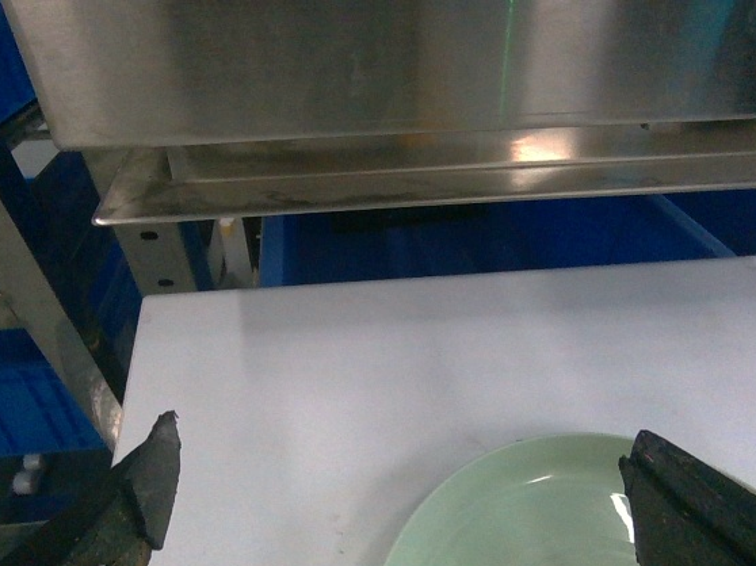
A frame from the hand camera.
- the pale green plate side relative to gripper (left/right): right
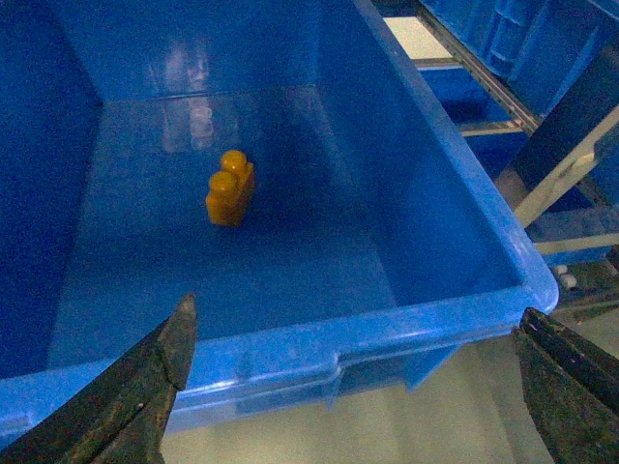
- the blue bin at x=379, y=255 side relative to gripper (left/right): right
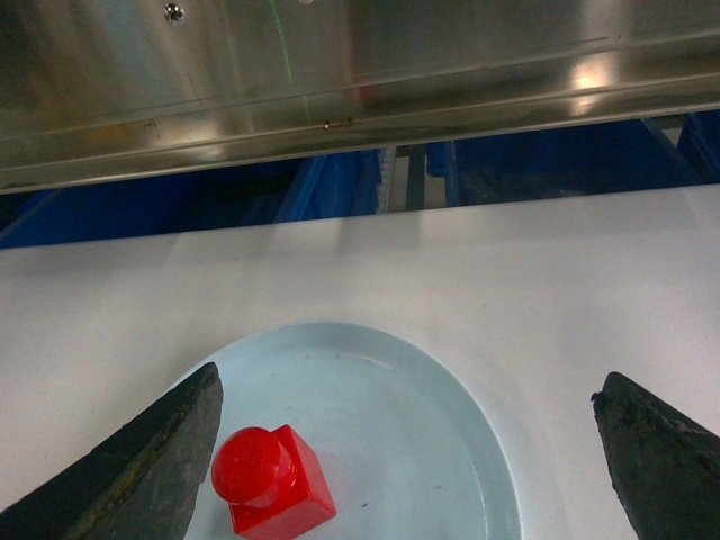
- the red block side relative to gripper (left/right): left
